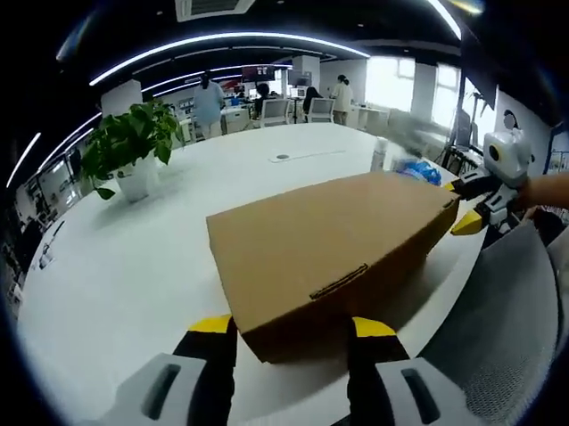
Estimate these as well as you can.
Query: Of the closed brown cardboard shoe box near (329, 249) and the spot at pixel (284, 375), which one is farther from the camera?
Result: The spot at pixel (284, 375) is the farther one.
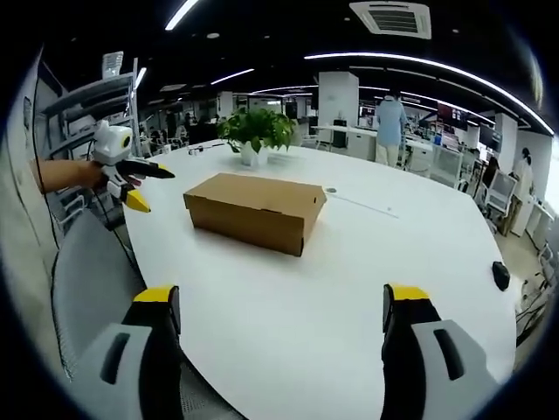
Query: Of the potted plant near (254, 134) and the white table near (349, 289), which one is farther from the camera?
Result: The potted plant is the farther one.
